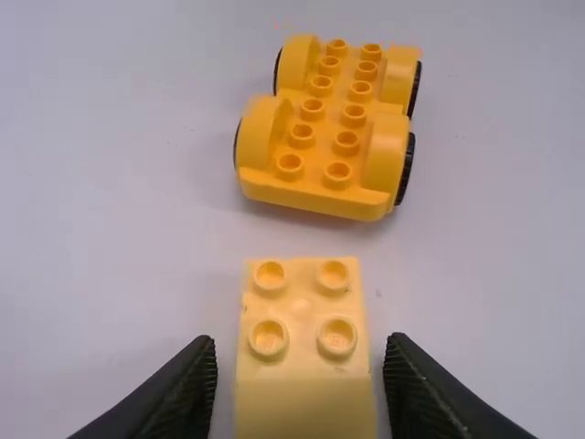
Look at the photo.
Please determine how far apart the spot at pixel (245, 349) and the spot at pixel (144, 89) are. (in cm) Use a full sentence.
A string stretched from the spot at pixel (245, 349) to the spot at pixel (144, 89) would measure 15.6 cm.
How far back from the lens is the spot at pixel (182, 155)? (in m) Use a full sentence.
The range from the camera to the spot at pixel (182, 155) is 0.155 m.
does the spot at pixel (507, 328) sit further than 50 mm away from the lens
Yes
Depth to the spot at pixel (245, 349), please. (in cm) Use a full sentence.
The spot at pixel (245, 349) lies at roughly 8.6 cm from the camera.
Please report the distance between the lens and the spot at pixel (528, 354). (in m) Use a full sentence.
In this image, the depth of the spot at pixel (528, 354) is roughly 0.105 m.
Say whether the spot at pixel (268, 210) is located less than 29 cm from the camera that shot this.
Yes
